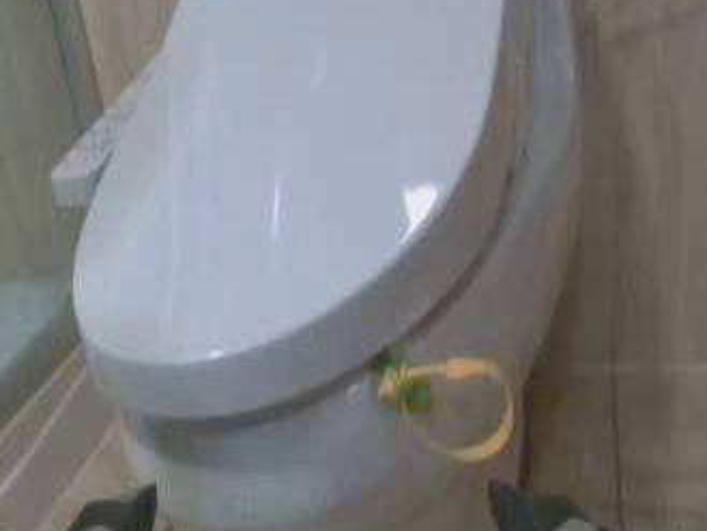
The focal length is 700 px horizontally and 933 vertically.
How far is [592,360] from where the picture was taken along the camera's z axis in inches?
46.12

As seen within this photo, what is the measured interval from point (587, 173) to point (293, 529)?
75.1cm

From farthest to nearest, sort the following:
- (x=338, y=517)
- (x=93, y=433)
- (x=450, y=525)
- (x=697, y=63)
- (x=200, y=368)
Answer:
1. (x=93, y=433)
2. (x=697, y=63)
3. (x=450, y=525)
4. (x=338, y=517)
5. (x=200, y=368)

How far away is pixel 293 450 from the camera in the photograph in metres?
0.49

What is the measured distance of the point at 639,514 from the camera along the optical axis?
0.93 m

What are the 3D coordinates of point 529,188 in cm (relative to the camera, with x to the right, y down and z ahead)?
(16.9, -5.6, 69.2)

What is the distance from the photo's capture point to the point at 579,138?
2.808 feet

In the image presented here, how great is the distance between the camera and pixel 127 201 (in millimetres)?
621

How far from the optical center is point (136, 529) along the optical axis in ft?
0.58

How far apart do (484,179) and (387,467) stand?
0.19m

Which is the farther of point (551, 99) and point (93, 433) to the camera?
point (93, 433)

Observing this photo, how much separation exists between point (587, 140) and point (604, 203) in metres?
0.08

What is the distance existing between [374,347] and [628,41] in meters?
0.71

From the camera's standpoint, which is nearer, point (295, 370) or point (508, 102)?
point (295, 370)

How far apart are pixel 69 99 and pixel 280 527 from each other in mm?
966

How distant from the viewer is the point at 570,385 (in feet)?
3.79

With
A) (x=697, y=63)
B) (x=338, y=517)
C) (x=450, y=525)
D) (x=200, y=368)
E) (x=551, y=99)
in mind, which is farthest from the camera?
(x=697, y=63)

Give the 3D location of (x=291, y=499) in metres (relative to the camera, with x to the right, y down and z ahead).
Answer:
(-0.046, 0.128, 0.499)

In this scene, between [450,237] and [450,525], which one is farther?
[450,525]

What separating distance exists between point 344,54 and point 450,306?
0.709ft

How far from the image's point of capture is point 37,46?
1.22m

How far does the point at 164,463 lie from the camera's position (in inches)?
20.66

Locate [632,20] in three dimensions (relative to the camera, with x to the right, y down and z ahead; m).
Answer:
(0.389, -0.257, 1.014)
